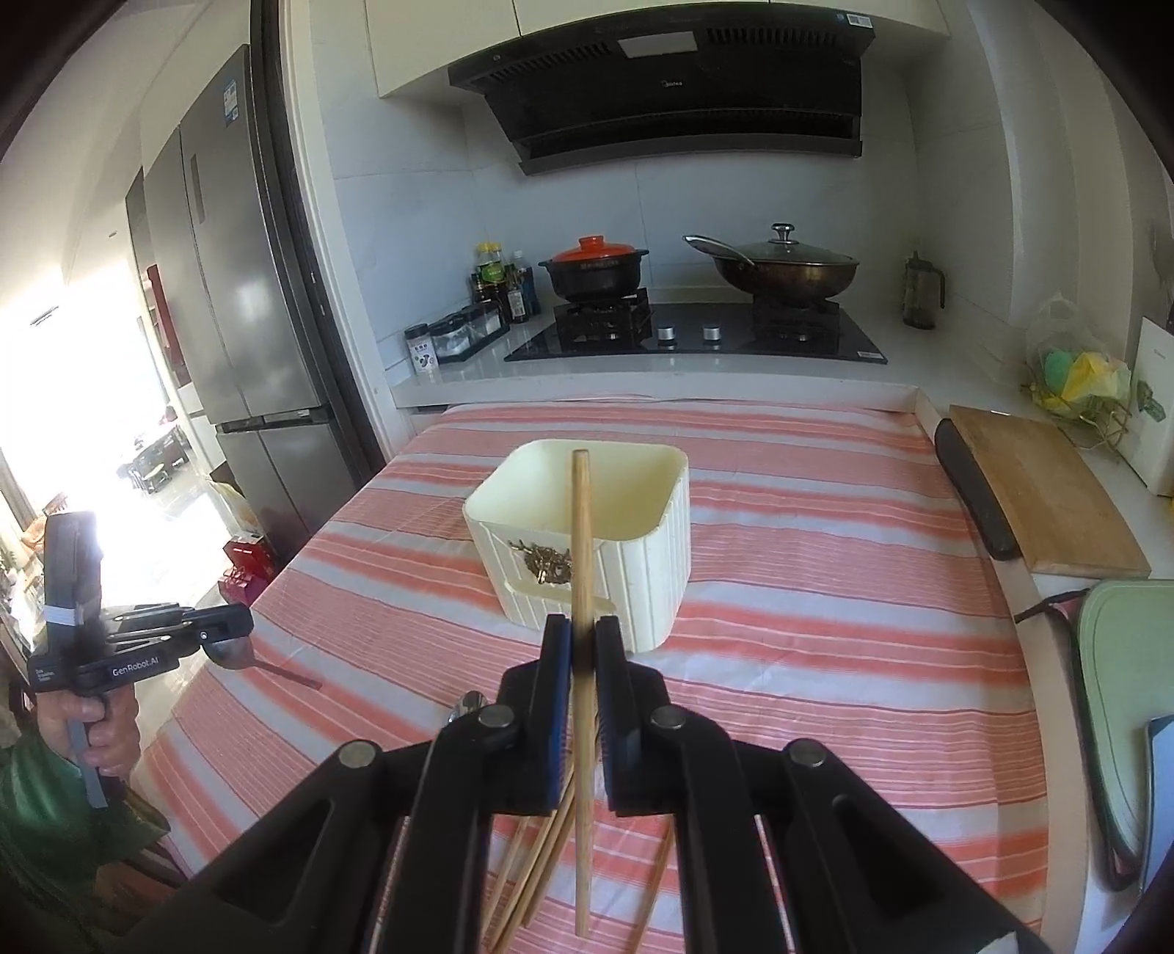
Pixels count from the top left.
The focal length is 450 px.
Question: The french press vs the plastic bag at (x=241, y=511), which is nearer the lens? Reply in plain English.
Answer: The french press, I think.

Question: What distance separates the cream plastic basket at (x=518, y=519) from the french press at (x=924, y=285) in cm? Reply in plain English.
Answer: It's about 110 cm.

